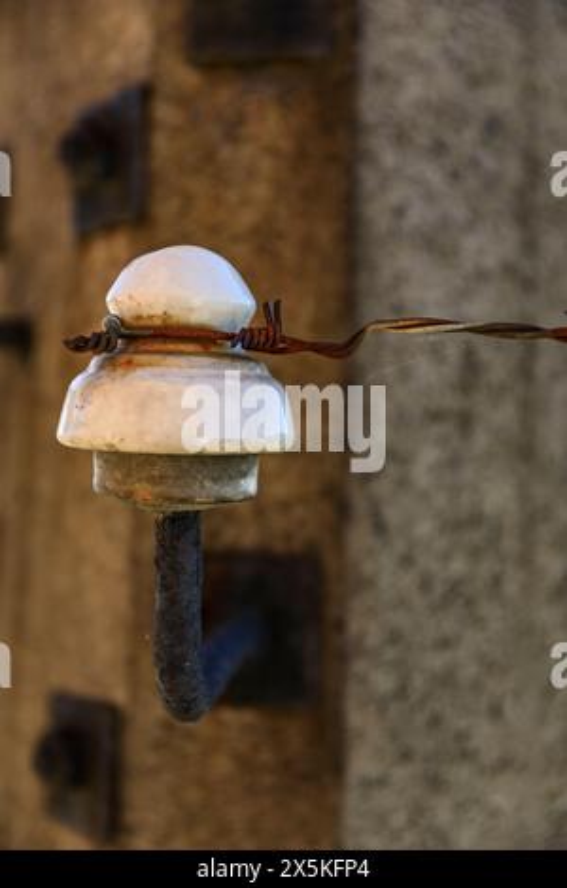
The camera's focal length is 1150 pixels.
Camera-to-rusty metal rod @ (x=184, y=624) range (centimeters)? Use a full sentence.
The z-distance from the camera to the rusty metal rod @ (x=184, y=624) is 30.5 cm.

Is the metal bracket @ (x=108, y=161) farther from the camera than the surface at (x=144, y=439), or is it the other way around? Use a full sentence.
Comparing how far the metal bracket @ (x=108, y=161) and the surface at (x=144, y=439) are from the camera, the farther is the metal bracket @ (x=108, y=161).

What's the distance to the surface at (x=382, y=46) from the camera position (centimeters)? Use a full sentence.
The surface at (x=382, y=46) appears at a camera distance of 40.1 cm.

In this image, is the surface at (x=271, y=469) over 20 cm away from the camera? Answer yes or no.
yes

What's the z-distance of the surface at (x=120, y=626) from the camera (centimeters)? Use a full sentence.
The surface at (x=120, y=626) has a depth from the camera of 42.8 cm.

